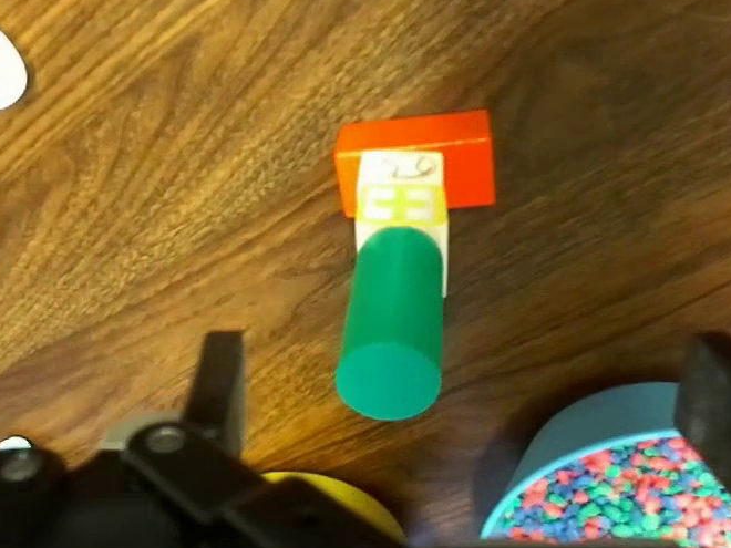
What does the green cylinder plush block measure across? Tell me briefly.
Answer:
Side to side, the width of the green cylinder plush block is about 0.03 m.
